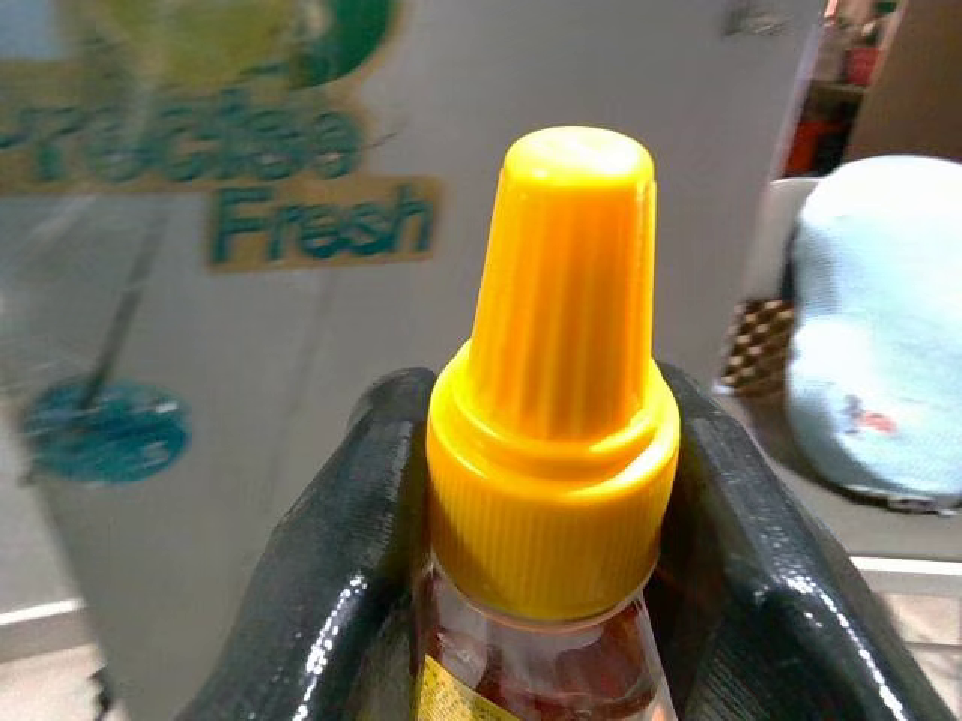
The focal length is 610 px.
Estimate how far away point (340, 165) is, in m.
0.274
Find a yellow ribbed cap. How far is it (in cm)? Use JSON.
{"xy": [553, 376], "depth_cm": 5.8}
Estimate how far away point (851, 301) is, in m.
0.798
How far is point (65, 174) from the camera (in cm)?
24.2
